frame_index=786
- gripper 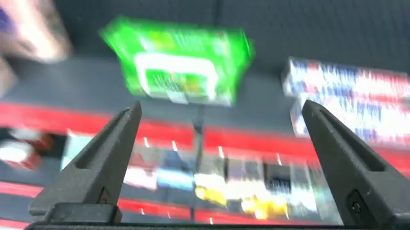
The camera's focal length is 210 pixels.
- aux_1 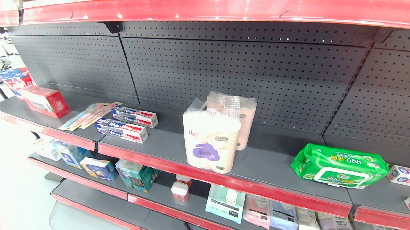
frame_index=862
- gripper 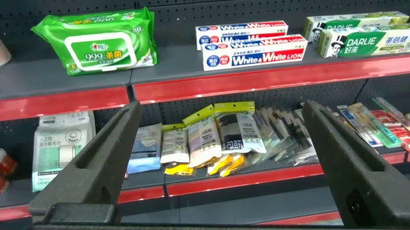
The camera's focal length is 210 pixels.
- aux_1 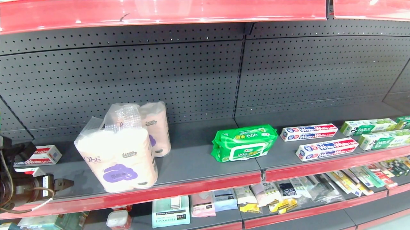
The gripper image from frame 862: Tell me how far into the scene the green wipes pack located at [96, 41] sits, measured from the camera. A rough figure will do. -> Roughly 39 cm.
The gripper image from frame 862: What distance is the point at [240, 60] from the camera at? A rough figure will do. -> Roughly 42 cm.
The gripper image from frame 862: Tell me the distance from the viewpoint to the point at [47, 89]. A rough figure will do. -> Roughly 41 cm.
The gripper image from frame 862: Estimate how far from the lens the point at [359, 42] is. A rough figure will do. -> Roughly 42 cm.
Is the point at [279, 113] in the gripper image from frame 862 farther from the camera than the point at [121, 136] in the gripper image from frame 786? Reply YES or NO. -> YES.
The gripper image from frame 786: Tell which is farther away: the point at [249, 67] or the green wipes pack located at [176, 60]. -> The point at [249, 67].
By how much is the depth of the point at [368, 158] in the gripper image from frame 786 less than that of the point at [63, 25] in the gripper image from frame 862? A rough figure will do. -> 29 cm.
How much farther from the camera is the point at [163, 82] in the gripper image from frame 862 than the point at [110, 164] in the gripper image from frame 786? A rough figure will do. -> 33 cm.
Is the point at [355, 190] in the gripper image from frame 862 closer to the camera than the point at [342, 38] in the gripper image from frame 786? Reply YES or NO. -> YES.
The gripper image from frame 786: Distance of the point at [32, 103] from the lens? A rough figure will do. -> Roughly 34 cm.
